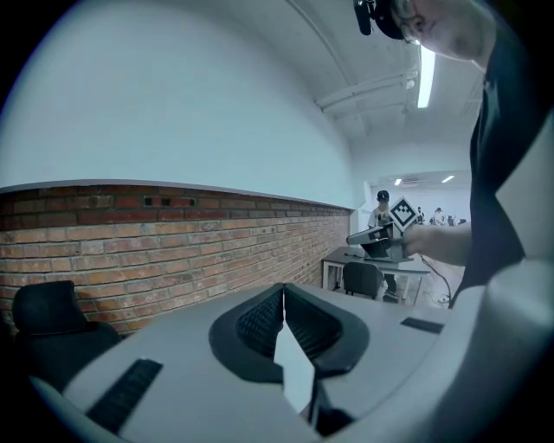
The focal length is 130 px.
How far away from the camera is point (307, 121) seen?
111.5 centimetres

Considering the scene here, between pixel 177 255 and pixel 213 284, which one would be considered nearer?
pixel 177 255

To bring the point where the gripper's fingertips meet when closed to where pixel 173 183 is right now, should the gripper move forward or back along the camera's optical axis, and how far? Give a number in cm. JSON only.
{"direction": "forward", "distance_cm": 29.4}

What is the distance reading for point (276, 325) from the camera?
0.293ft

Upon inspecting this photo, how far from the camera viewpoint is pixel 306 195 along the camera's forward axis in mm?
1046

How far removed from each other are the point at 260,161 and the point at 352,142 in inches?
119.15

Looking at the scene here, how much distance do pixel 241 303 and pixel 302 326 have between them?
0.049 metres

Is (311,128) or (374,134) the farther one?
(374,134)

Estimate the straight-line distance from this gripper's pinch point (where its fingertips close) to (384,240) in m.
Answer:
0.319

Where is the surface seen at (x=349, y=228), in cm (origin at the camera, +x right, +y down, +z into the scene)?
(157.5, 16.0, 269.6)

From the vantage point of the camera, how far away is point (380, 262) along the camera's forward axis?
3.990ft

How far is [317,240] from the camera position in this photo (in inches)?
58.50

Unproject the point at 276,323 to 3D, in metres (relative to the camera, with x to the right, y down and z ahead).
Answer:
(-0.001, 0.082, 0.090)

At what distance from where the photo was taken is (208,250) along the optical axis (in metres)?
0.613

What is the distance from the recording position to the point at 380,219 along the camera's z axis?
1.023 feet

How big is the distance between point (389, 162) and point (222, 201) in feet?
10.590

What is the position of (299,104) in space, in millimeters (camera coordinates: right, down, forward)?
(212, -1158, 1021)

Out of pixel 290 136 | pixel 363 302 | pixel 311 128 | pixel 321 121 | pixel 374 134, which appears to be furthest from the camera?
pixel 374 134

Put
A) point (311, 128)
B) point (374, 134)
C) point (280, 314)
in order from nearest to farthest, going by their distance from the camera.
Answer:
point (280, 314)
point (311, 128)
point (374, 134)

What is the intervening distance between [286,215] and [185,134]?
86.1 centimetres

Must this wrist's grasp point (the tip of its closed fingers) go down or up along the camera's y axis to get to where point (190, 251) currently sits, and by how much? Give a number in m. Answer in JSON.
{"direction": "down", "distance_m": 0.088}

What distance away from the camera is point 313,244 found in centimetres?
142.7

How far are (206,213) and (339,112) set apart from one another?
8.645ft

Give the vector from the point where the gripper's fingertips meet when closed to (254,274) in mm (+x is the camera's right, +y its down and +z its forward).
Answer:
(-164, 301, 717)

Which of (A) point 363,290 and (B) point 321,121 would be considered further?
(B) point 321,121

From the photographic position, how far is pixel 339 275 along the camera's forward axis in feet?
6.939

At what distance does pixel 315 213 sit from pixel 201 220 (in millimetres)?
1184
